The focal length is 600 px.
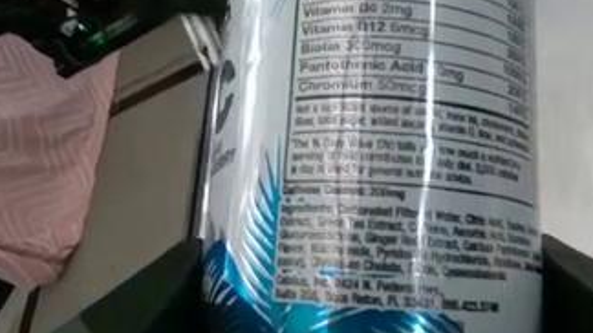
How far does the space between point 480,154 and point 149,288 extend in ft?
0.16

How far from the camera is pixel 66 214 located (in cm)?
214.7

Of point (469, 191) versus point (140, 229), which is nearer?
point (469, 191)

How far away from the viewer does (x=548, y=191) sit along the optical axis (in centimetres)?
32.5

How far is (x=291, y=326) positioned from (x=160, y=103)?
7.249ft

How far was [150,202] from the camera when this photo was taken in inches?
76.41

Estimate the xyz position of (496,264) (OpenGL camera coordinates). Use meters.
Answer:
(0.027, -0.013, -0.079)

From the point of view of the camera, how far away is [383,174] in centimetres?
7.8

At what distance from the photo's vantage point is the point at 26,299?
2.11 meters

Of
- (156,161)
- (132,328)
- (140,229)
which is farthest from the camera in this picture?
(156,161)

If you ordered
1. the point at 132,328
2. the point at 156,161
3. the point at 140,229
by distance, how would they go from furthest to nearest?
the point at 156,161, the point at 140,229, the point at 132,328

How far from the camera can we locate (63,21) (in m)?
0.72

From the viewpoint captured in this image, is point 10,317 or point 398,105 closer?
point 398,105

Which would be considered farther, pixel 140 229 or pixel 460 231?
pixel 140 229

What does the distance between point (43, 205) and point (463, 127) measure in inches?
87.61

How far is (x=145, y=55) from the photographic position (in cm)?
245.2

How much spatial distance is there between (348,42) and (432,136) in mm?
17

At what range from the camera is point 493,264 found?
7.9cm

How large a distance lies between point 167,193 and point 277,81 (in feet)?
6.13

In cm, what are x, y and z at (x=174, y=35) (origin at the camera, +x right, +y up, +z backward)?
(-48.4, 52.1, -237.2)

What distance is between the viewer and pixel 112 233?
2.00 meters

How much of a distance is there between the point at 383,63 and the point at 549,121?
29.3 cm

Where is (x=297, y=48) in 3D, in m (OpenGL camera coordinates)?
(0.000, 0.017, -0.085)
